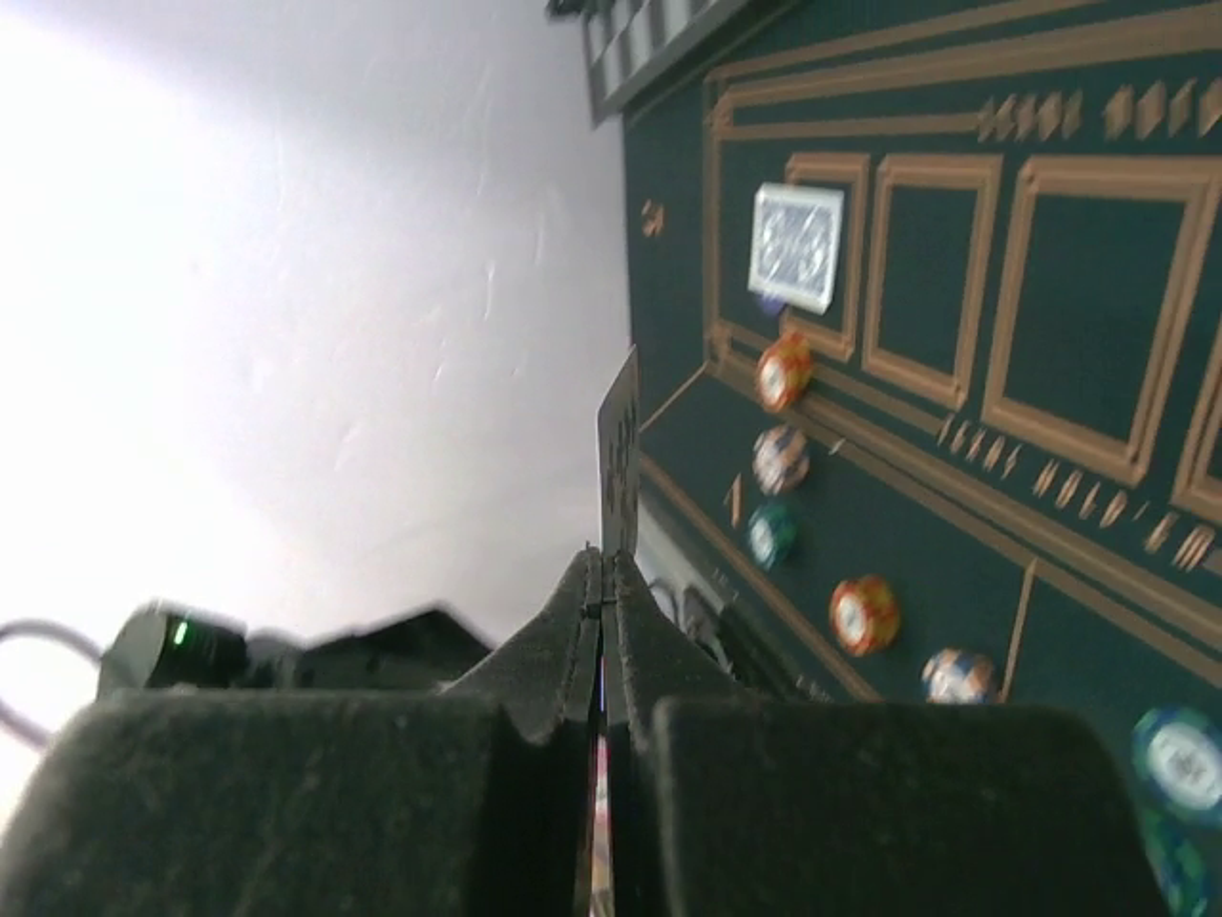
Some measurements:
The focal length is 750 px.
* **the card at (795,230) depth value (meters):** 0.460
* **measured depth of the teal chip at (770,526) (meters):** 0.536
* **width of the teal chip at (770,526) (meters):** 0.041
